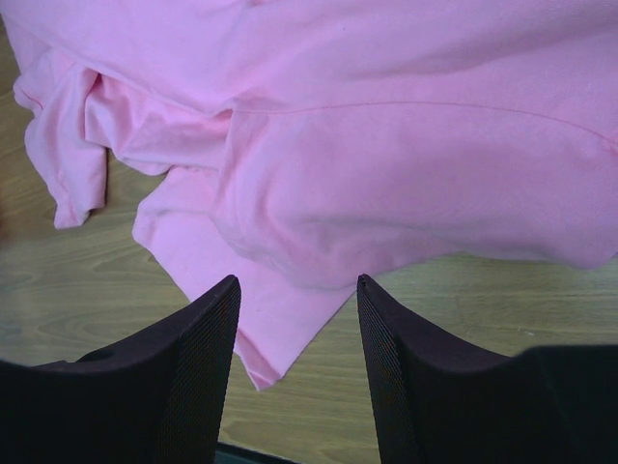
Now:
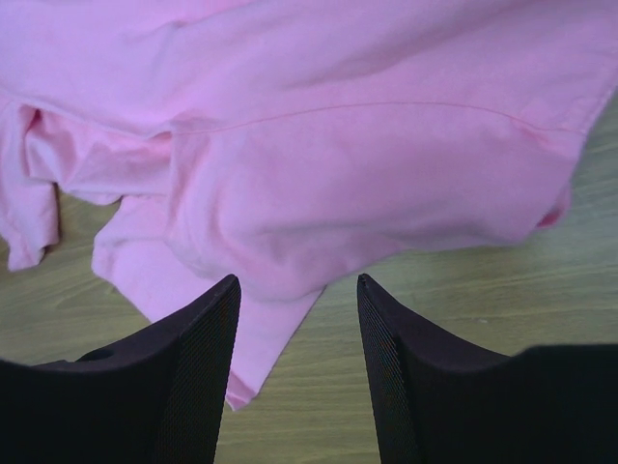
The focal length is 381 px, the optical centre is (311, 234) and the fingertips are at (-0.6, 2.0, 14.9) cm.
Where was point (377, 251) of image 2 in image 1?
[427, 250]
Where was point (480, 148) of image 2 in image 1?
[560, 164]
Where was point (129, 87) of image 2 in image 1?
[195, 60]
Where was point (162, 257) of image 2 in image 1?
[203, 232]
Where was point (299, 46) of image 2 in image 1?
[378, 34]
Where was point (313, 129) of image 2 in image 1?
[379, 122]
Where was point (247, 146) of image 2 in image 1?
[307, 132]
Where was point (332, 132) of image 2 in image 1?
[399, 128]
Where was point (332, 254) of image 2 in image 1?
[380, 249]
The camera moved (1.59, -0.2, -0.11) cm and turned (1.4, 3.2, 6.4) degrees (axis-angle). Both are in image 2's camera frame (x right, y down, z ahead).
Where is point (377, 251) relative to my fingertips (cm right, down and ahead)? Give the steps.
Match in image 1: (427, 250)
Lens distortion: small
Without the rotation = (427, 250) rotated by (-1.4, -3.2, -6.4) degrees = (406, 247)
Parallax in x = 406 - 377 = 29 px
Pixels from centre = 406 - 311 = 95 px
Depth = (focal length * move right - pixels from centre * move ahead) / parallax = (381 * 1.59 - 95 * (-0.11)) / 29 = (605.79 - (-10.45)) / 29 = 616.24 / 29 = 21.2 cm
Right of the camera = (x - centre x) * depth / focal length = (377 - 311) * 21.2 / 381 = 3.7 cm
Down from the camera = (y - centre y) * depth / focal length = (251 - 234) * 21.2 / 381 = 0.9 cm
Offset = (right, down, depth) - fingertips = (3.7, 0.9, 21.2) - (-0.6, 2.0, 14.9) = (4.3, -1.1, 6.3) cm
Between the fingers? no
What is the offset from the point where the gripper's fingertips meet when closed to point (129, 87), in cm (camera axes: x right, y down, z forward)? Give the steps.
Match in image 1: (195, 60)
Lens distortion: small
Without the rotation = (195, 60) rotated by (-1.4, -3.2, -6.4) degrees = (154, 83)
Parallax in x = 154 - 129 = 25 px
Pixels from centre = 154 - 311 = -157 px
Depth = (focal length * move right - pixels from centre * move ahead) / parallax = (381 * 1.59 - (-157) * (-0.11)) / 25 = (605.79 - 17.27) / 25 = 588.52 / 25 = 23.5 cm
Right of the camera ≈ -11.4 cm
Down from the camera ≈ -9.2 cm
Offset = (right, down, depth) - fingertips = (-11.4, -9.2, 23.5) - (-0.6, 2.0, 14.9) = (-10.8, -11.2, 8.6) cm
Between the fingers? no
